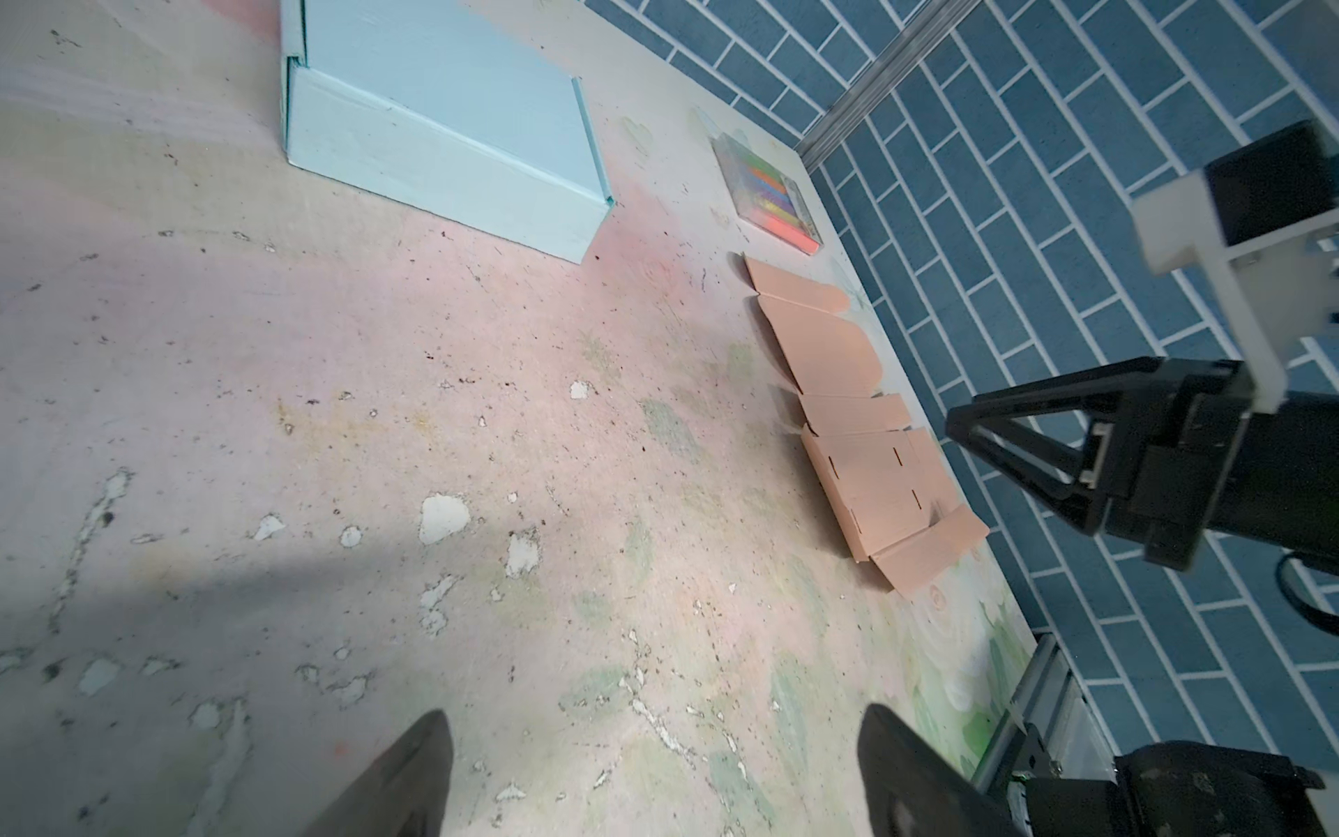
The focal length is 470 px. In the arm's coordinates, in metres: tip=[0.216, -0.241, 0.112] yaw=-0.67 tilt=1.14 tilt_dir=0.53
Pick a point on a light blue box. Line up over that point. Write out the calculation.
Light blue box: at (425, 111)
Spot straight below the gripper: (459, 746)
Offset right in the image ~ -0.077 m
Offset up in the image ~ 0.230 m
Image right, in the arm's axes = (cos(yaw), sin(yaw)) = (cos(-0.67), sin(-0.67)) = (0.784, -0.621)
Image up, in the arm's axes = (-sin(yaw), cos(yaw)) = (0.621, 0.784)
Move = offset right * image right + offset up * image up = -0.077 * (0.784, -0.621) + 0.230 * (0.621, 0.784) = (0.082, 0.228) m
Goal = tip + move = (0.216, -0.241) + (0.082, 0.228) = (0.298, -0.013) m
Distance to move = sqrt(0.082**2 + 0.228**2) = 0.242 m
Already lined up (within 0.02 m)? 0.242 >= 0.02, so no
